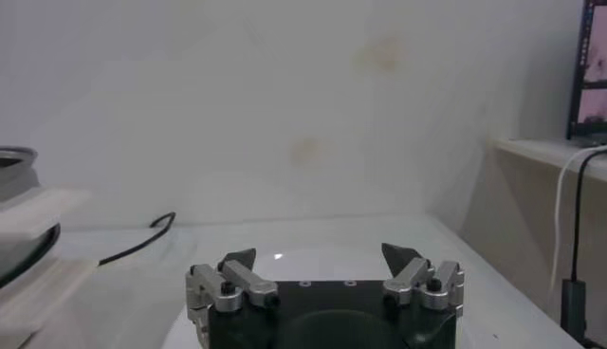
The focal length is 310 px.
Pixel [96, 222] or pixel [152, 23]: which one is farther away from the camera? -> Farther: pixel [96, 222]
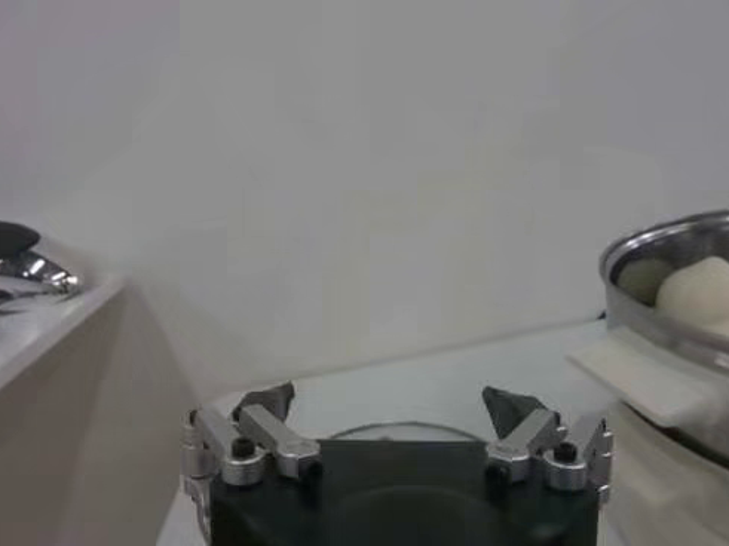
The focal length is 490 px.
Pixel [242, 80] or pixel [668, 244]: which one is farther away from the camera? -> Farther: pixel [242, 80]
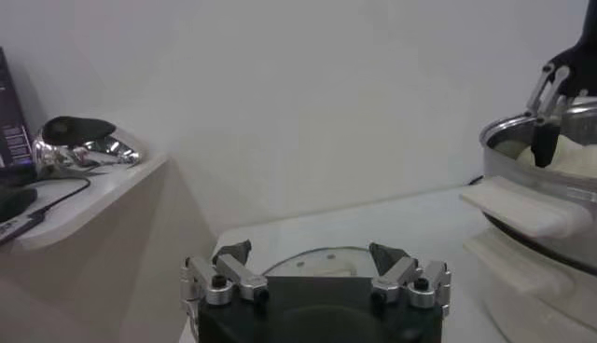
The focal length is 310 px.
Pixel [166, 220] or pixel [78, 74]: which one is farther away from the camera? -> Farther: pixel [166, 220]
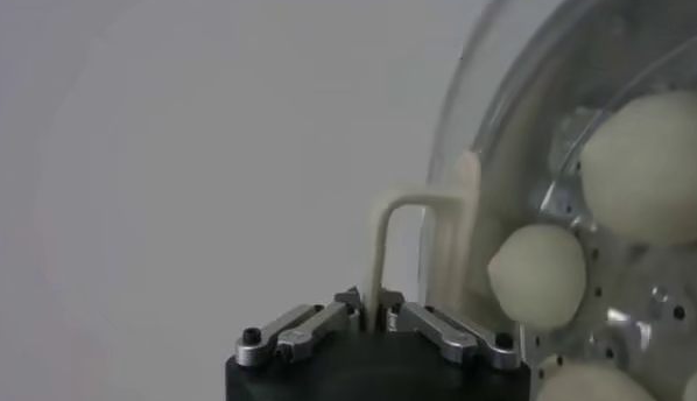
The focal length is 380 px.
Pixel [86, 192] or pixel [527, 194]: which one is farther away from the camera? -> Farther: pixel [86, 192]
